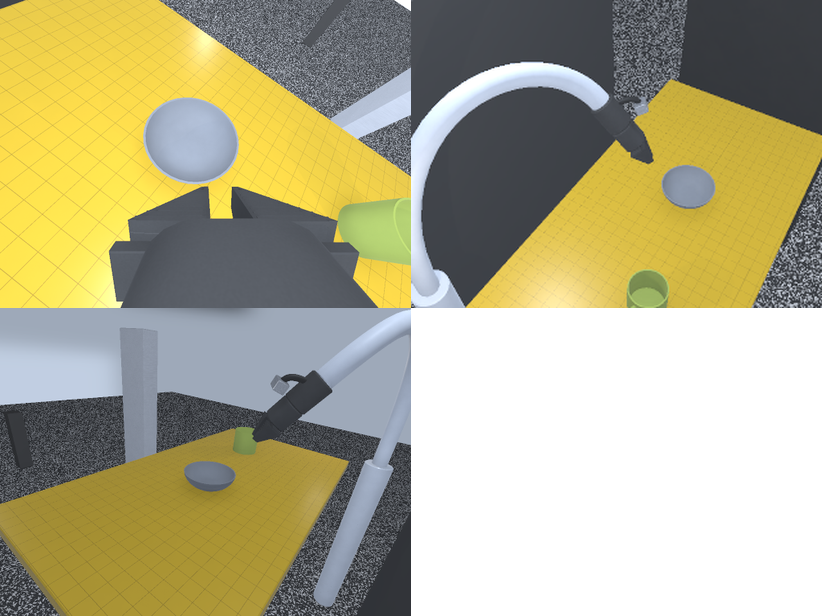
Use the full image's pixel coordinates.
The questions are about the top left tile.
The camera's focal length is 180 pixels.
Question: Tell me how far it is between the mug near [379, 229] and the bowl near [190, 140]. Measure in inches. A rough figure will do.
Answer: Approximately 12 in.

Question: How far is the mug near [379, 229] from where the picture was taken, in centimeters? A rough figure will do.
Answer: Approximately 25 cm.

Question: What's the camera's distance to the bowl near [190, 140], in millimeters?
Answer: Approximately 298 mm.

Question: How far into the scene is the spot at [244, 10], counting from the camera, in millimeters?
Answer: Approximately 1741 mm.

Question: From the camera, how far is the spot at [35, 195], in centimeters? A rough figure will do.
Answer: Approximately 22 cm.

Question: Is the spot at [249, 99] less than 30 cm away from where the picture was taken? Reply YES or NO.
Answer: NO.

